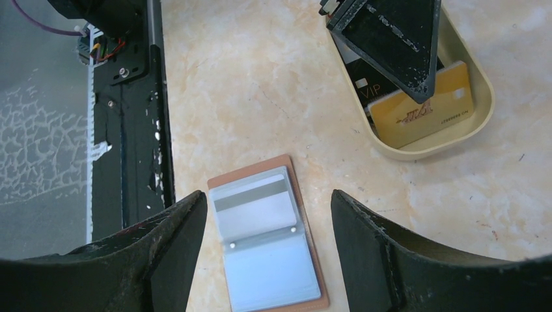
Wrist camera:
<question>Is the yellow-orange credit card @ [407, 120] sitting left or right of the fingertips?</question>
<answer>right</answer>
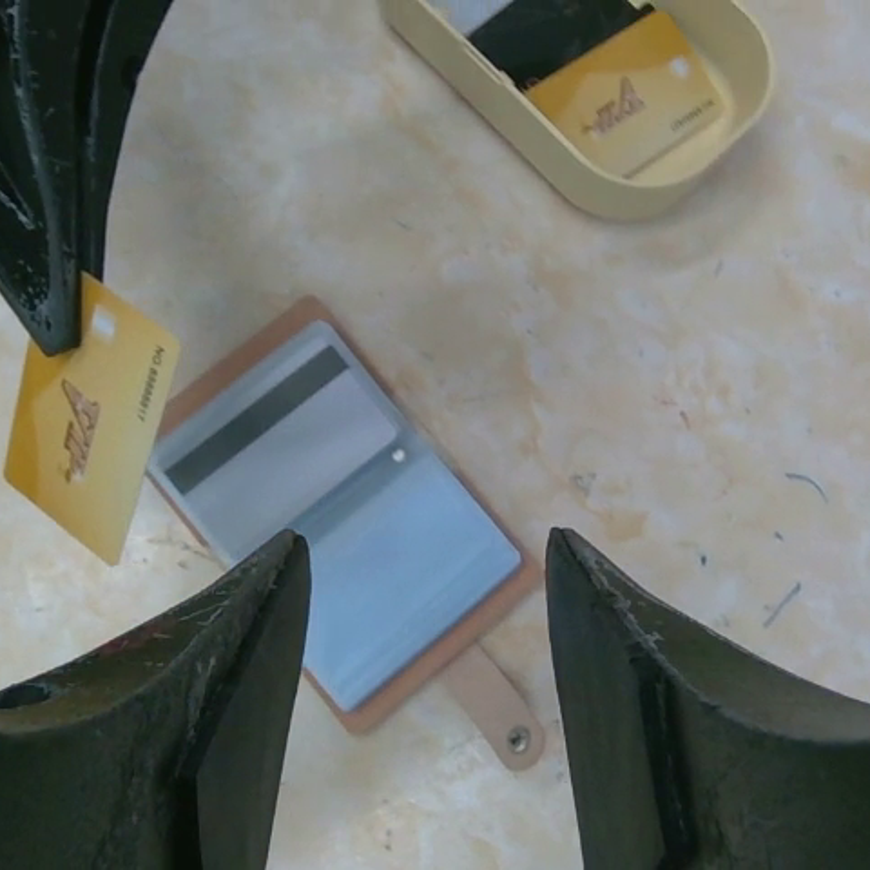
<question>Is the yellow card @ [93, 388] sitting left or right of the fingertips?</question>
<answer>left</answer>
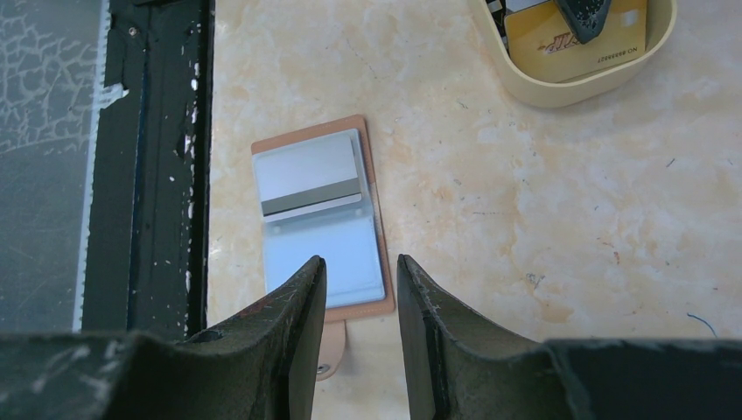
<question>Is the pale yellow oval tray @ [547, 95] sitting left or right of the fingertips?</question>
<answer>right</answer>
